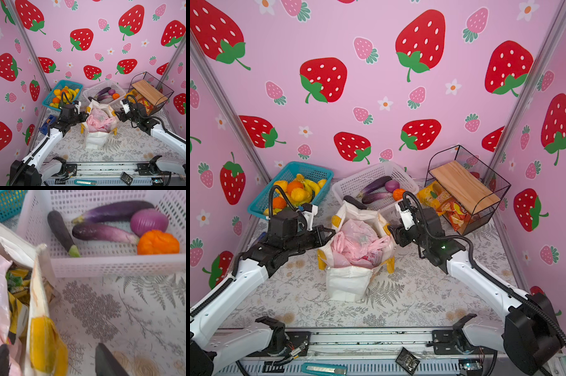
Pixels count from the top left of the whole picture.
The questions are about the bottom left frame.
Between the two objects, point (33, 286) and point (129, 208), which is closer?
point (33, 286)

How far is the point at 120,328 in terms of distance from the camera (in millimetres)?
317

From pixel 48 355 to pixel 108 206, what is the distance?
0.37m

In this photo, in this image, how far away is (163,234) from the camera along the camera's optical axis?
33.9 centimetres

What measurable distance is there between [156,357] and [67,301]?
0.17 meters

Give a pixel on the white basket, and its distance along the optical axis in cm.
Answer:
[145, 268], 31.7 cm

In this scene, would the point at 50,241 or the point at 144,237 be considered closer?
the point at 144,237

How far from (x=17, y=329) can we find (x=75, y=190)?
34.4 cm

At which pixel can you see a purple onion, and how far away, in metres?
(148,222), 0.360 metres

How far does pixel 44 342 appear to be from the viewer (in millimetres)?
127

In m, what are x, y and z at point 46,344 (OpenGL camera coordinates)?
(-0.038, -0.047, -0.128)

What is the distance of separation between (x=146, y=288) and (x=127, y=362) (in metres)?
0.14

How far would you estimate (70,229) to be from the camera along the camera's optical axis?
1.326 feet

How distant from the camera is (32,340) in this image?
12.9cm

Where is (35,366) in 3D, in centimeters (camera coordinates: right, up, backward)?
(-4.8, -6.3, -12.6)

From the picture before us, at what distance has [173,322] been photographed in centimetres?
33.3

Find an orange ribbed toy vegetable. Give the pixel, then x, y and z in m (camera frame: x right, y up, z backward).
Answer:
[158, 242], at (0.118, 0.074, -0.331)

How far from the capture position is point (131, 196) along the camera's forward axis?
42.0cm

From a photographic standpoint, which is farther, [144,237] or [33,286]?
[144,237]

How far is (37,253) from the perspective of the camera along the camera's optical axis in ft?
0.44
